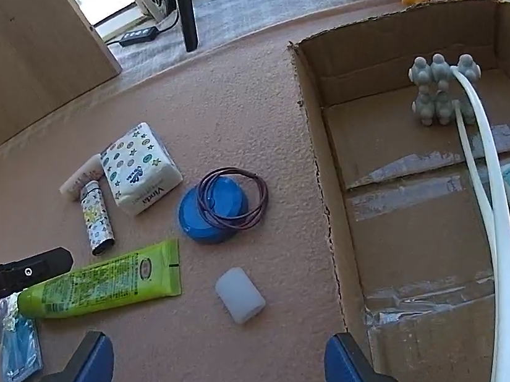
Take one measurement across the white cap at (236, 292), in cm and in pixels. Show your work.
Actual size ≈ 3.2 cm
Edge pixels: (223, 273), (253, 316)
Size in the image = √((253 - 223)² + (316 - 273)²) = 52 px
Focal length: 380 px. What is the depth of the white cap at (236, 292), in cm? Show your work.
Depth = focal length · actual size / size in the image = 380 · 3.2 / 52 = 23.4 cm
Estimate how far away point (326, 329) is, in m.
0.202
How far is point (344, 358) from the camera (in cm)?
9.8
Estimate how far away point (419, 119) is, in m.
0.224
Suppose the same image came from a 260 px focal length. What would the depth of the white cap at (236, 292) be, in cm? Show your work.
Depth = focal length · actual size / size in the image = 260 · 3.2 / 52 = 16.0 cm
